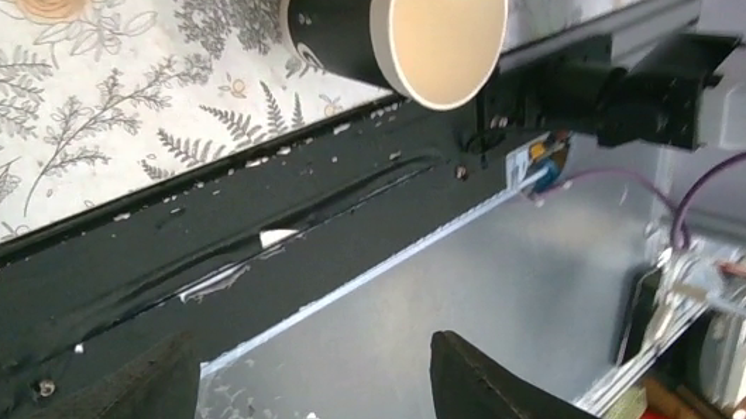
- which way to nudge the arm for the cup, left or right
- Right.
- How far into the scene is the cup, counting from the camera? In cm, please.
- About 30.0 cm.
